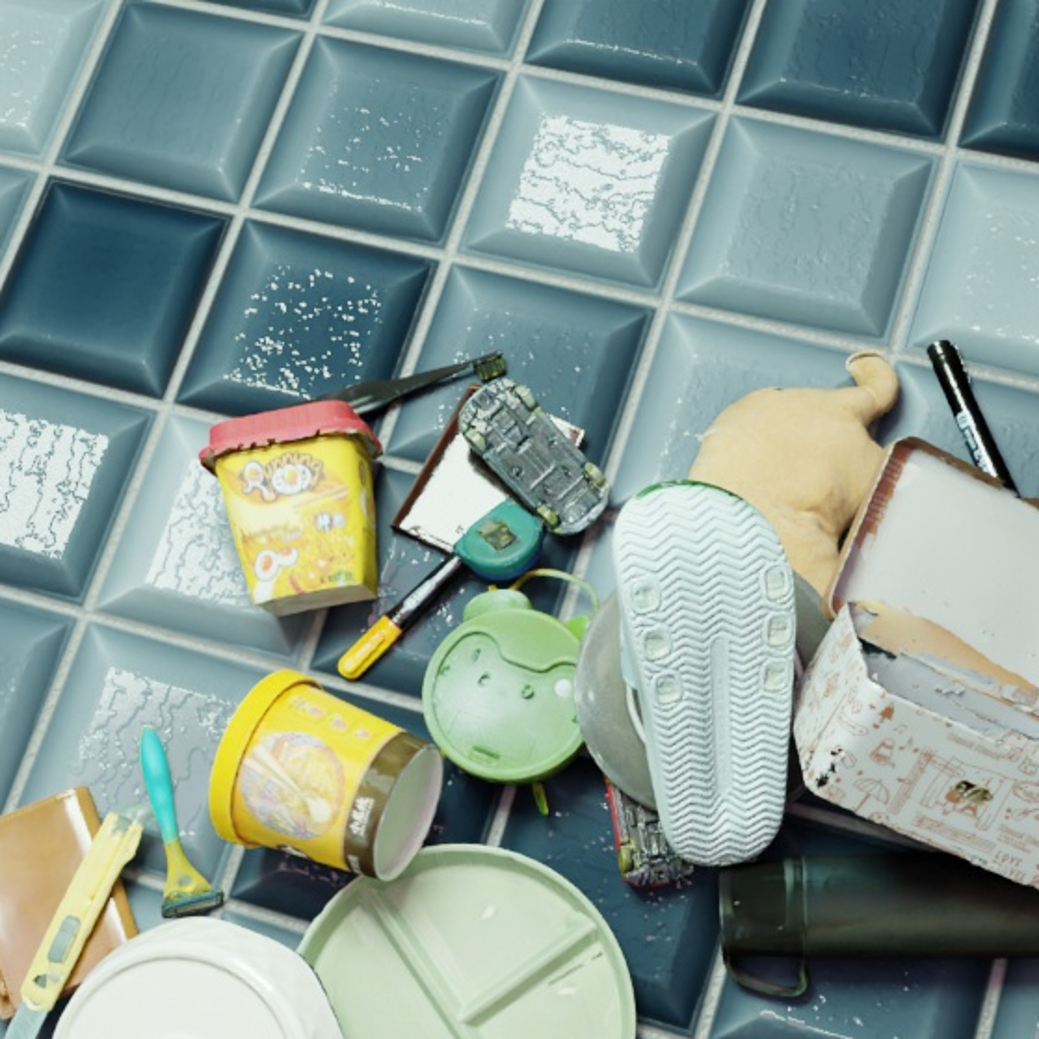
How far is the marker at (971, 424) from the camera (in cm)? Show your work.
Edges: (937, 339), (1000, 486)
True span parallel to the image plane ≈ 10.9 cm
Apparent span = √((1000 − 937)² + (486 − 339)²) = 160 px
Focal length ≈ 1710 px
Depth = focal length × true span ÷ apparent span = 1710 × 10.9 ÷ 160 = 116.5 cm
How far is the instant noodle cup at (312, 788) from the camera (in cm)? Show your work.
Edges: (221, 741), (433, 820)
True span parallel to the image plane ≈ 14.5 cm
Apparent span = √((433 − 221)² + (820 − 741)²) = 226 px
Depth = focal length × true span ÷ apparent span = 1710 × 14.5 ÷ 226 = 109.7 cm
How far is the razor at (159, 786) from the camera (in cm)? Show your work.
Edges: (153, 728), (178, 918)
True span parallel to the image plane ≈ 13.0 cm
Apparent span = √((178 − 153)² + (918 − 728)²) = 192 px
Depth = focal length × true span ÷ apparent span = 1710 × 13.0 ÷ 192 = 115.8 cm
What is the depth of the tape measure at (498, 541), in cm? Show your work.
Edges: (473, 574), (535, 515)
True span parallel to the image plane ≈ 5.8 cm
Apparent span = √((535 − 473)² + (574 − 515)²) = 86 px
Depth = focal length × true span ÷ apparent span = 1710 × 5.8 ÷ 86 = 115.3 cm
